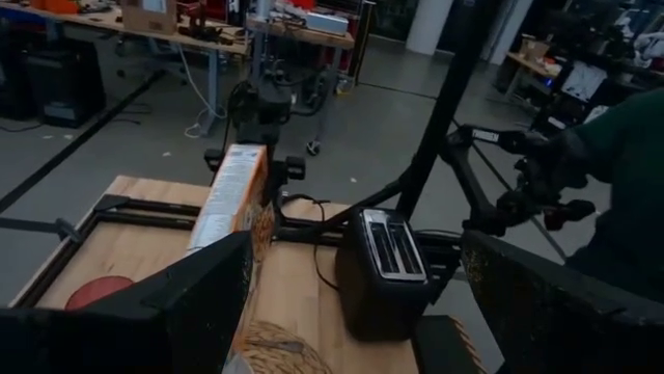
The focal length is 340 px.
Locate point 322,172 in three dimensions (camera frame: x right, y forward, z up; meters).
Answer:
(-0.099, 2.765, 0.141)

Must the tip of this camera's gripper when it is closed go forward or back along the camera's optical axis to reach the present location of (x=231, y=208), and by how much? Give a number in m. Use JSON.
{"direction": "forward", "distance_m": 0.337}

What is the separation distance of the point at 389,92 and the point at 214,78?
2.730 metres

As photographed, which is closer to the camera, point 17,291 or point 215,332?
point 215,332

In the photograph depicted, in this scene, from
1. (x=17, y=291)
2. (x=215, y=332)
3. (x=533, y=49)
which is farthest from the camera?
(x=533, y=49)

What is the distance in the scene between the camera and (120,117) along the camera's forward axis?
2834 mm

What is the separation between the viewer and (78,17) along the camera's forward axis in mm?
2348

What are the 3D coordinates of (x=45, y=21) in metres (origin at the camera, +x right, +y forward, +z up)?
(-2.124, 2.446, 1.239)

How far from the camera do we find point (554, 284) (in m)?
0.070

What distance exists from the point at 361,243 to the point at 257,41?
2.316 m

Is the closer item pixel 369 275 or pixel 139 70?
pixel 369 275

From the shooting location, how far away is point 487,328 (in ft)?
6.156

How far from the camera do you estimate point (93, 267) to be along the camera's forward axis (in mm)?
695

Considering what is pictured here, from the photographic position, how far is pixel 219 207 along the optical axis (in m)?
0.444

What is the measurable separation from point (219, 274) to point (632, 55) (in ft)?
14.664

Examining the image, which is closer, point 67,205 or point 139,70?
point 67,205

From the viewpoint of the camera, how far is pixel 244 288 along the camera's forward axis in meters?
0.096

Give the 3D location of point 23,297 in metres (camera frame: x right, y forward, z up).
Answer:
(-0.561, 0.601, -0.194)

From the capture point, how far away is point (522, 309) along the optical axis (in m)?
0.080

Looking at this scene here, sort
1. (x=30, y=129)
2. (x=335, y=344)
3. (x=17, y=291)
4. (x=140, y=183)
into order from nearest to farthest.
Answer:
(x=335, y=344), (x=140, y=183), (x=17, y=291), (x=30, y=129)

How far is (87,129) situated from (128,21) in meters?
0.889

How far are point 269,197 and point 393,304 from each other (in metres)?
0.296

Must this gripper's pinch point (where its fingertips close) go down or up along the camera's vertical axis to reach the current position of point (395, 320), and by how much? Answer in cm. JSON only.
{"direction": "down", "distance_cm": 23.0}

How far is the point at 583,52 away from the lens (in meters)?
3.389

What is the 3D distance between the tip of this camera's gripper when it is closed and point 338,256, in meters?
0.709

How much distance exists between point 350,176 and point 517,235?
1424 mm

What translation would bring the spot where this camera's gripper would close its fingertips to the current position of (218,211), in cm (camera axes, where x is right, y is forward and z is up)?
(-16.2, 33.0, -0.9)
